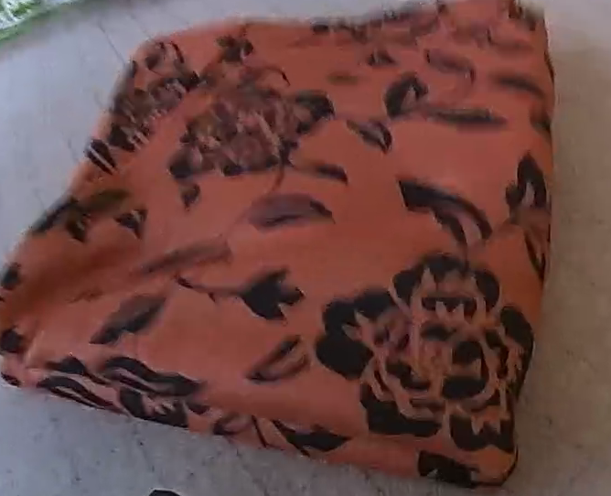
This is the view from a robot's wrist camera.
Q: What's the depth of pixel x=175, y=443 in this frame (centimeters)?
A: 23.7
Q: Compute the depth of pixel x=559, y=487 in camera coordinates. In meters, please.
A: 0.184
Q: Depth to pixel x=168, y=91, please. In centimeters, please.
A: 31.6
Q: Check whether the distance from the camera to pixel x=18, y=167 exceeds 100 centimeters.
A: no
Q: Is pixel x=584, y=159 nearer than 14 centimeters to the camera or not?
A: no
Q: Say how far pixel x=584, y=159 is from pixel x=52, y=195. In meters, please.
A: 0.382
